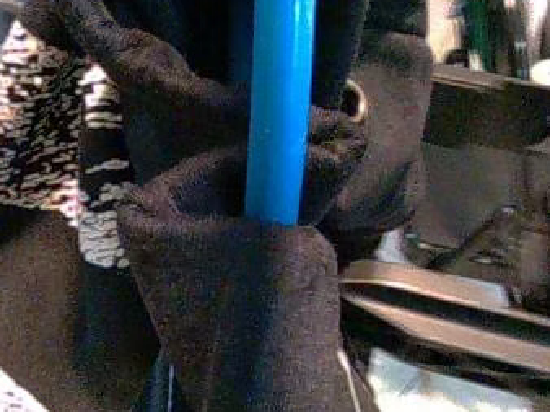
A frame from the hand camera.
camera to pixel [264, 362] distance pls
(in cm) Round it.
Looks like 6 centimeters.
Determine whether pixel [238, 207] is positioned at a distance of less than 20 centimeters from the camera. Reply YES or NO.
YES
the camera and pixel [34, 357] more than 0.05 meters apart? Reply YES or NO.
YES
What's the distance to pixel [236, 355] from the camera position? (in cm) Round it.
I'd estimate 6 centimeters.
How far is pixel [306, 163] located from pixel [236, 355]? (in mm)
It's about 24 millimeters.
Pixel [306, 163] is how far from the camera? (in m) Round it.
Pixel [306, 163] sits about 0.08 meters away.
